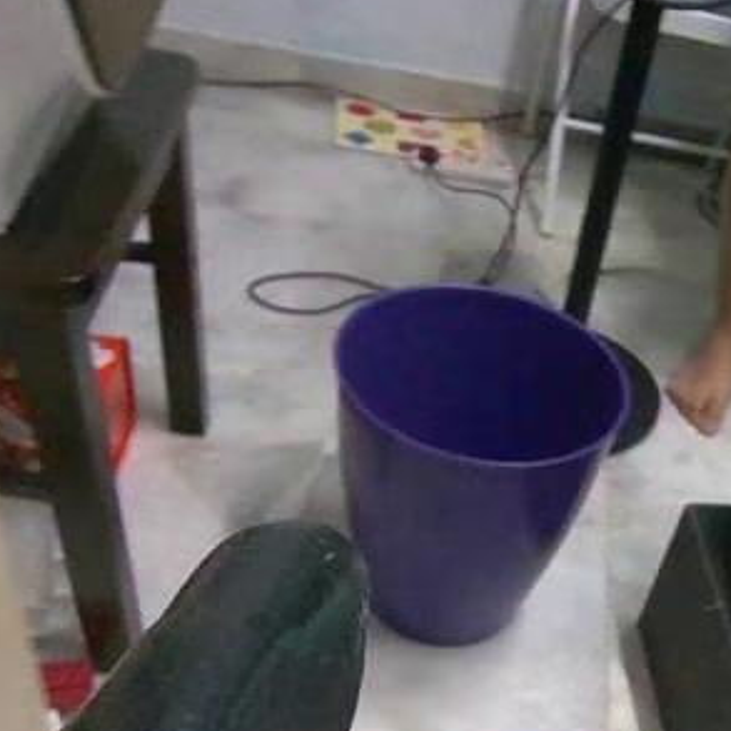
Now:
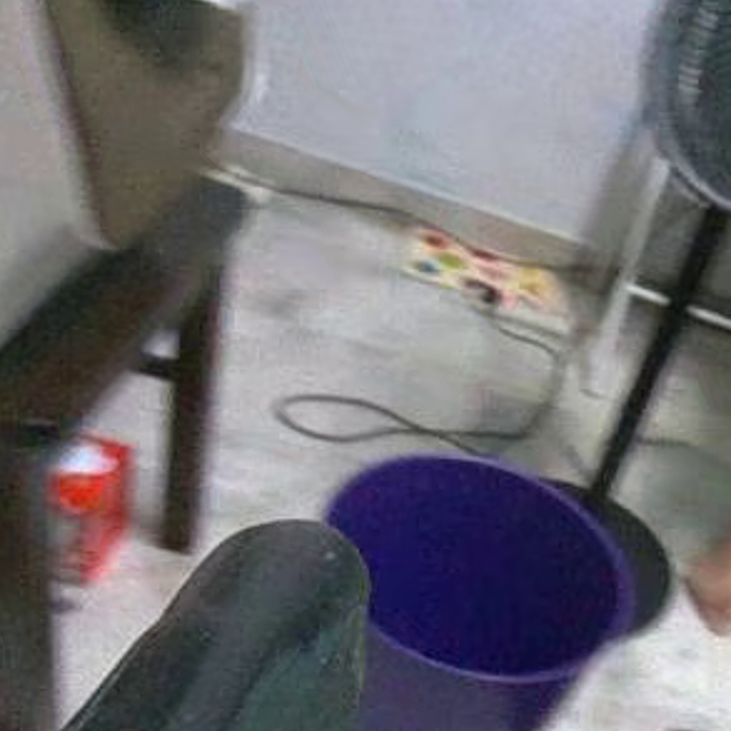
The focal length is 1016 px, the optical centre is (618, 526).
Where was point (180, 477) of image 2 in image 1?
[181, 361]
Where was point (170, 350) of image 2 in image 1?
[147, 235]
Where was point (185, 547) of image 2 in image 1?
[199, 433]
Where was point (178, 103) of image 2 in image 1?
out of view
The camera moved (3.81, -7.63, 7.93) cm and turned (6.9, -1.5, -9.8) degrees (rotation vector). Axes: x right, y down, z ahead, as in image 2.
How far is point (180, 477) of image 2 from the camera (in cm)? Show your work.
Same point in image 1: (181, 361)
Lens distortion: small
Without the rotation = (181, 361) rotated by (-6.9, 1.5, 9.8) degrees = (242, 418)
Shift in x = 242 − 180 = 62 px
Pixels from centre = 242 − 618 = -376 px
Depth = (focal length × move right − pixels from centre × move ahead) ÷ shift = (1016 × 3.81 − (-376) × 7.93) ÷ 62 = (3870.96 − (-2981.68)) ÷ 62 = 6852.64 ÷ 62 = 110.5 cm
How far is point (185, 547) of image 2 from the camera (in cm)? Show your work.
Same point in image 1: (199, 433)
Lens distortion: small
Without the rotation = (199, 433) rotated by (-6.9, 1.5, 9.8) degrees = (244, 489)
Shift in x = 244 − 185 = 59 px
Pixels from centre = 244 − 618 = -374 px
Depth = (focal length × move right − pixels from centre × move ahead) ÷ shift = (1016 × 3.81 − (-374) × 7.93) ÷ 59 = (3870.96 − (-2965.82)) ÷ 59 = 6836.78 ÷ 59 = 115.9 cm
